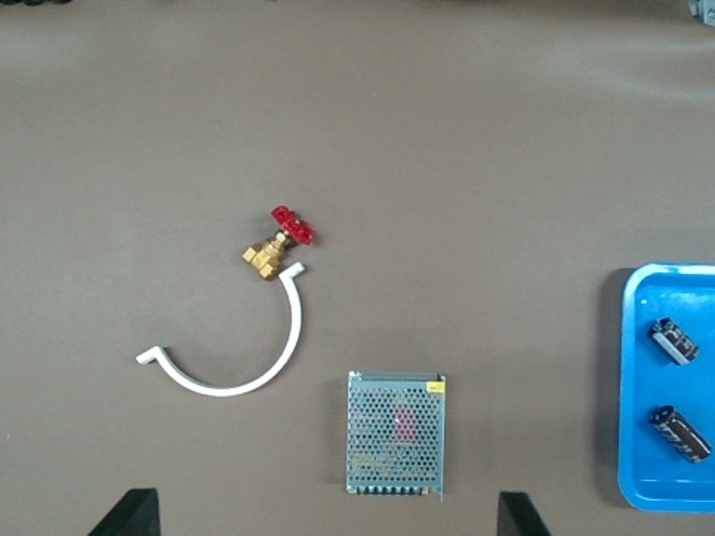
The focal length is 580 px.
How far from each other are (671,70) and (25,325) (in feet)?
2.518

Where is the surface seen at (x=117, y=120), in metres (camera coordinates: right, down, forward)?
(-0.261, -0.160, 0.637)

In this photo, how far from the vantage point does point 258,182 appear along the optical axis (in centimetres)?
63.4

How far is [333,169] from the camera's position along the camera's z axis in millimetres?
637

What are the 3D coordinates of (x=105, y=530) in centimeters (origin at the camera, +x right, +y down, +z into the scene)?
(-5.6, 5.8, 12.3)

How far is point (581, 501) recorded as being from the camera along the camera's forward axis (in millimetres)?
612

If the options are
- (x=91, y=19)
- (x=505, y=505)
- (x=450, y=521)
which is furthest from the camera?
(x=91, y=19)

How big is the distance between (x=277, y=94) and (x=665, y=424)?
549 millimetres

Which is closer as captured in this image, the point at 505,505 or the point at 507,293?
the point at 505,505

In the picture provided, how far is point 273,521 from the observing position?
0.603 m

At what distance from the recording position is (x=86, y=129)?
0.636 metres

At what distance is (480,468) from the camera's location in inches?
24.11

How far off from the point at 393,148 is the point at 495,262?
16.8 centimetres

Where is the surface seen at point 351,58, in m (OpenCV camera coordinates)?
(-0.006, -0.230, 0.648)

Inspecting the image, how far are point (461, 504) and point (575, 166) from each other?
394mm

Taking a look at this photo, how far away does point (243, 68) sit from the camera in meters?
0.645

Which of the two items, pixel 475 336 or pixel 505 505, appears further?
pixel 475 336

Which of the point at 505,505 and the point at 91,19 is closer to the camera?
the point at 505,505

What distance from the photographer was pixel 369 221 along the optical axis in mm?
633

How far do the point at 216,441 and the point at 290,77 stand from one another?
40.5 cm

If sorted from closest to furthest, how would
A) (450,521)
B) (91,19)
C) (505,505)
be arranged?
(505,505)
(450,521)
(91,19)

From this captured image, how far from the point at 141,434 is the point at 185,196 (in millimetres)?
262

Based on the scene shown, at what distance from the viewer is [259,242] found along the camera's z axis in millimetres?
629
